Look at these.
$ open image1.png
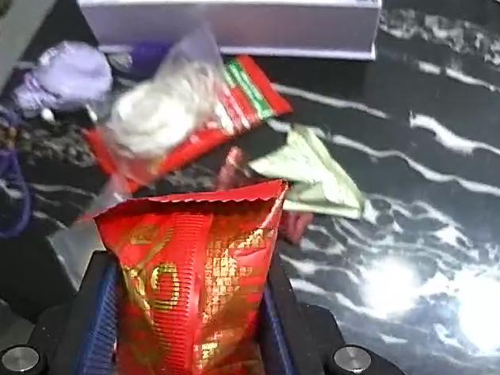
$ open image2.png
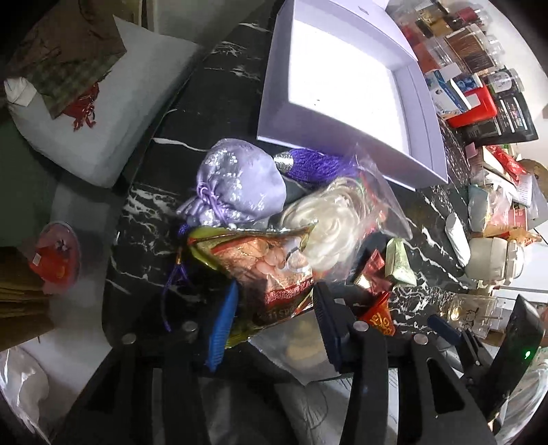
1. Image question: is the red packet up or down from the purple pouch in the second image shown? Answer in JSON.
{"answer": "down"}
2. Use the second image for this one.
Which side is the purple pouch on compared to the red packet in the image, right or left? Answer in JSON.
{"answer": "left"}
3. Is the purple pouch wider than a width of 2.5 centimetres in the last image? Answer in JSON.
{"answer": true}
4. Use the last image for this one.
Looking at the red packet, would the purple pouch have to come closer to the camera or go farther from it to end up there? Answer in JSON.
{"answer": "farther"}
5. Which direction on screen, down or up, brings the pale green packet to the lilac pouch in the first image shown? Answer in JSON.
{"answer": "up"}
